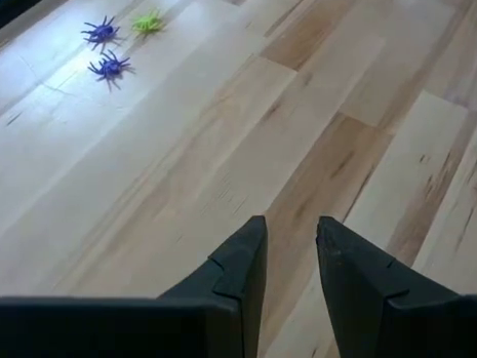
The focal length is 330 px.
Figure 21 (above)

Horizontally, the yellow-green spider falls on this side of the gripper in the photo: left
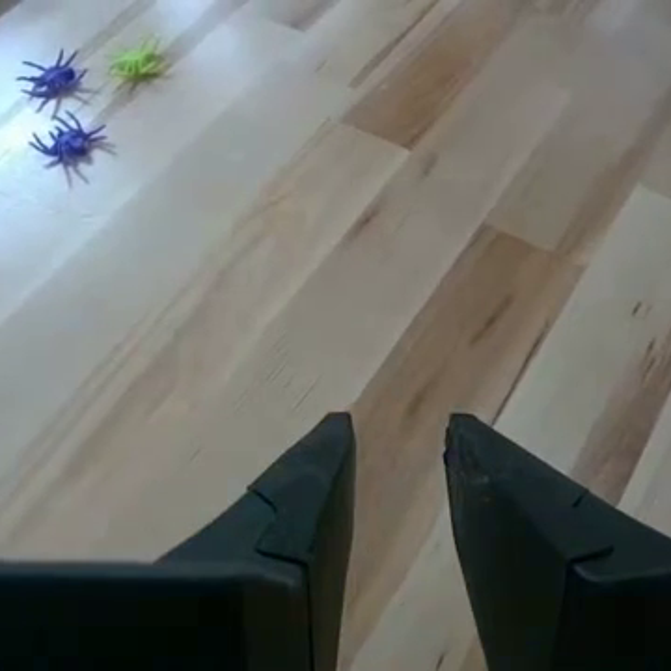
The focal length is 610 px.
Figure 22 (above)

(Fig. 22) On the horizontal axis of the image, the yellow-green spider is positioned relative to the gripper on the left.
